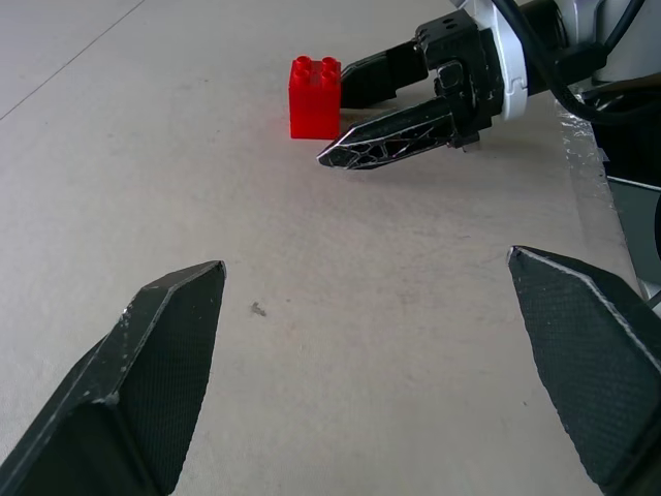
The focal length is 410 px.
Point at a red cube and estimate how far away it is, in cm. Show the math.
Position in the image: (315, 95)
Edge pixels: (312, 138), (316, 60)
Apparent size = sqrt((316 - 312)**2 + (138 - 60)**2) = 78 px
Real size ~ 4.7 cm
Depth = focal length * real size / apparent size = 410 * 4.7 / 78 = 24.7 cm
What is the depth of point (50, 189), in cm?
23.8
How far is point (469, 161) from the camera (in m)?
0.256
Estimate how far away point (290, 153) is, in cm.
25.9
